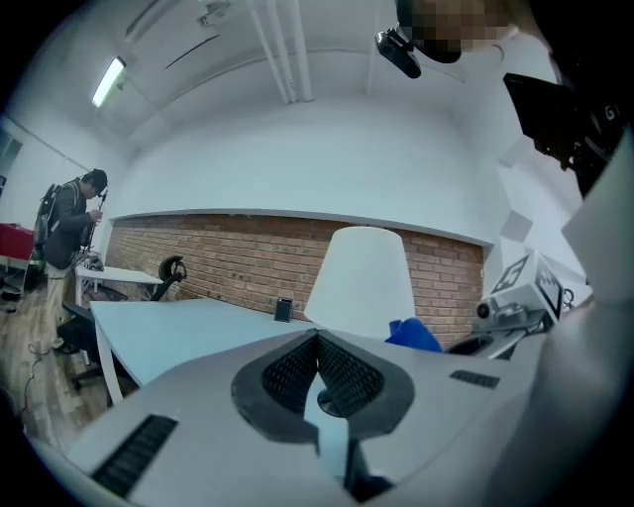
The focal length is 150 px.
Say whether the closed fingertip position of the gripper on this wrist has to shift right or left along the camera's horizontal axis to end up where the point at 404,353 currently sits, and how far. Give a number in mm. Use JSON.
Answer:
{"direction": "right", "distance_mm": 43}

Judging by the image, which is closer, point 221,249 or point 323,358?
point 323,358

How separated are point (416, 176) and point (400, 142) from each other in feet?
1.21

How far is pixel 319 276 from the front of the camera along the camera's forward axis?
26.5cm

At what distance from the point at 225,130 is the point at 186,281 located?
1.62 meters

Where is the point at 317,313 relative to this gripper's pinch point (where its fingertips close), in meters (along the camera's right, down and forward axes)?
(-0.006, 0.038, 0.116)

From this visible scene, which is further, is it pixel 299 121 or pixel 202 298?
pixel 299 121

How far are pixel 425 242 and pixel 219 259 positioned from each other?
1559mm

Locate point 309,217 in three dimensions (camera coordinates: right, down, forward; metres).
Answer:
(-0.044, -0.252, 0.969)

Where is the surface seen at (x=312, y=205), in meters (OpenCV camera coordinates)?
(-0.023, -0.313, 0.908)

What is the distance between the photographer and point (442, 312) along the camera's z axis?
2.753 feet

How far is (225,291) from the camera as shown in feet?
3.30

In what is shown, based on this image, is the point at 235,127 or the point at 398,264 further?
the point at 235,127

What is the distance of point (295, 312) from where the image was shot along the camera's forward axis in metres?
0.93

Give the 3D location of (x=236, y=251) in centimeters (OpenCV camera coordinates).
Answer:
(-60.5, -3.4, 105.6)

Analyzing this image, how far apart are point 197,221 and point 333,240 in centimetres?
146.6

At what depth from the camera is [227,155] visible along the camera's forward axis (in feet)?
3.61

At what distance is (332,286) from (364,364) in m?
0.17

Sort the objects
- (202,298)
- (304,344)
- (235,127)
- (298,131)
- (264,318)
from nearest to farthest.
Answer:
1. (304,344)
2. (264,318)
3. (202,298)
4. (298,131)
5. (235,127)

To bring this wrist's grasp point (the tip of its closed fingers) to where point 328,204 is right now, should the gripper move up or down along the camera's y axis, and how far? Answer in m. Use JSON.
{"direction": "up", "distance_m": 0.370}

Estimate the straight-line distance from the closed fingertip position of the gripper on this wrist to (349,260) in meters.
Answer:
0.14

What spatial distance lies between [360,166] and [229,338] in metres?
1.22

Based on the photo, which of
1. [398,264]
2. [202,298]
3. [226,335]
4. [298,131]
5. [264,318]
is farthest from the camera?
[298,131]

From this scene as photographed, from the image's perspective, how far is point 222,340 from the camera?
457 millimetres

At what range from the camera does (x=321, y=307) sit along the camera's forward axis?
0.23 m

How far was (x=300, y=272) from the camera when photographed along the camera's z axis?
3.199ft

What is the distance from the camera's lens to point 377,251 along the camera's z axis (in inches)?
9.06
